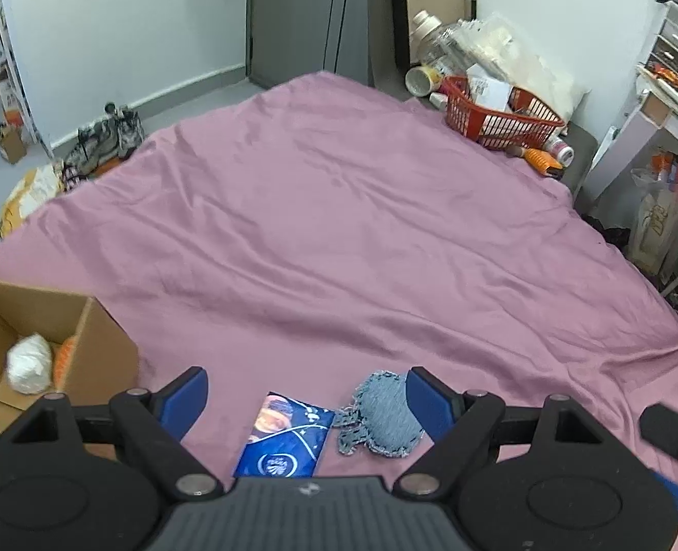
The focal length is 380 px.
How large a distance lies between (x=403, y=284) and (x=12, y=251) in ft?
1.391

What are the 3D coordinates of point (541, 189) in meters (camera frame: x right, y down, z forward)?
(0.296, -0.124, 0.488)

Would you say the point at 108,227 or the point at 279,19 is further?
the point at 279,19

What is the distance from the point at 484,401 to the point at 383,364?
205mm

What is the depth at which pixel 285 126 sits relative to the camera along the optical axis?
1.566ft

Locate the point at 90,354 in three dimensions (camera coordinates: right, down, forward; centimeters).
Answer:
(-14.9, 4.8, 19.1)

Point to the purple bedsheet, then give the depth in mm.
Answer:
(338, 226), 383 mm

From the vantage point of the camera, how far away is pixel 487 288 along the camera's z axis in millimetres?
357

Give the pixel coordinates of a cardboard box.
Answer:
[5,344]

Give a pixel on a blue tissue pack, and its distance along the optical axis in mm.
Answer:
[284, 436], 234 mm

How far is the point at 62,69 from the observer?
2.800ft

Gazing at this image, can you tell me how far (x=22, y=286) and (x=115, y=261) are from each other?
132 mm

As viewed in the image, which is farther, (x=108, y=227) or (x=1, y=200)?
(x=1, y=200)

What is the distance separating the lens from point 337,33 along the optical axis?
42.61 inches

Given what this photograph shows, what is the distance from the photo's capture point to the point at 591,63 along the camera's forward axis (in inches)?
25.18

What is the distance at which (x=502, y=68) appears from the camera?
0.626 meters

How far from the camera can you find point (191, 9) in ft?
3.492

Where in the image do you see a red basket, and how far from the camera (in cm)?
[499, 114], 49.0 cm

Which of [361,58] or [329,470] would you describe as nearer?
[329,470]

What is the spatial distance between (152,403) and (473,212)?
1.350ft

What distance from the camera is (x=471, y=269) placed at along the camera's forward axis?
0.369 m
